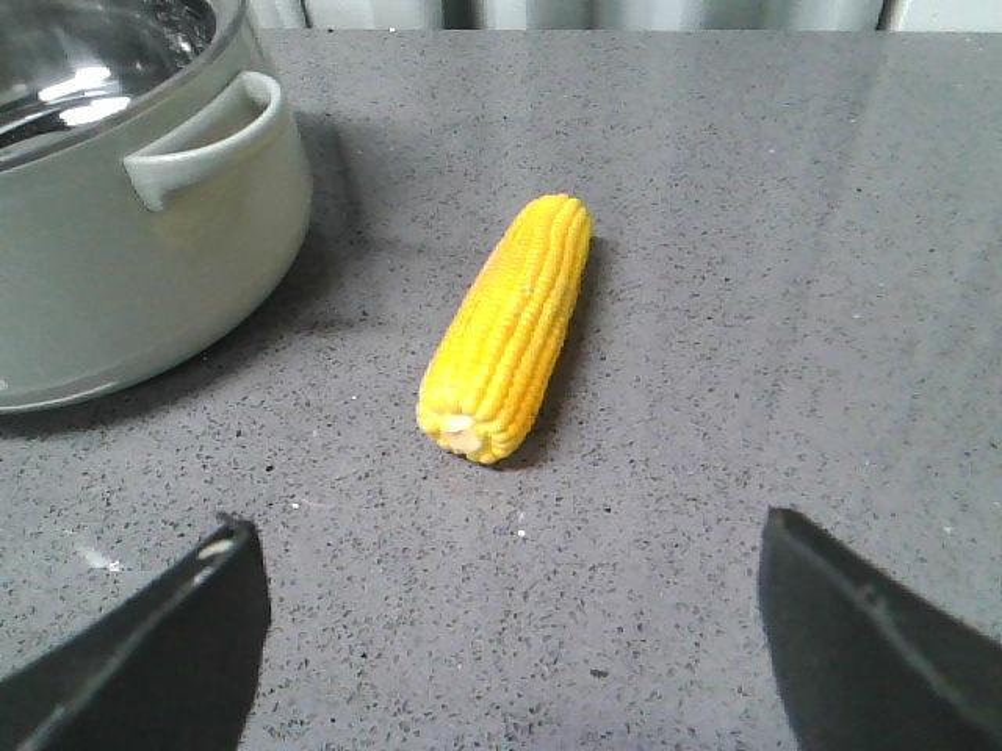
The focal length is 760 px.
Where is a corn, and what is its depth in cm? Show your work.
Location: (489, 371)
Endpoints: (464, 300), (560, 348)
Size in the image = √((560 - 464)² + (348 - 300)²) = 107 px
Real size ≈ 4.7 cm
Depth = focal length × real size / size in the image = 760 × 4.7 / 107 = 33.4 cm
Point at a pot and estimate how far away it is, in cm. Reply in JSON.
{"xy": [154, 171], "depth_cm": 28.9}
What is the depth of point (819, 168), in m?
0.459
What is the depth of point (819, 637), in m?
0.079
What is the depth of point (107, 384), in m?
0.340
